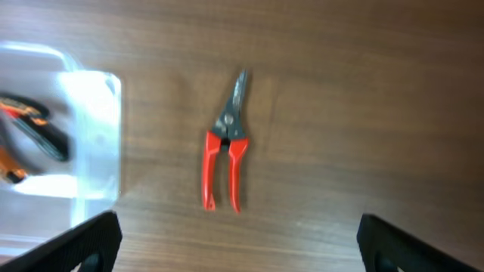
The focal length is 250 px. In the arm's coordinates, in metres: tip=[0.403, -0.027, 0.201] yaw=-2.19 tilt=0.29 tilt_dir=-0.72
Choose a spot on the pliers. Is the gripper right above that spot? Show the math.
Pliers: pixel (225, 138)
Spot straight below the gripper: (235, 142)
Gap right in the image ≈ -0.012 m
Gap up in the image ≈ 0.004 m
Image right, in the arm's axes = (cos(yaw), sin(yaw)) = (cos(-2.19), sin(-2.19)) = (-0.580, -0.814)
Image up, in the arm's axes = (-sin(yaw), cos(yaw)) = (0.814, -0.580)
Move = gap right × image right + gap up × image up = -0.012 × (-0.580, -0.814) + 0.004 × (0.814, -0.580) = (0.010, 0.007) m
New position = tip + move = (0.403, -0.027) + (0.010, 0.007) = (0.413, -0.020) m
Length of the move = √(0.010² + 0.007²) = 0.012 m
Lined up (within 0.02 m)? 0.012 < 0.02, so yes
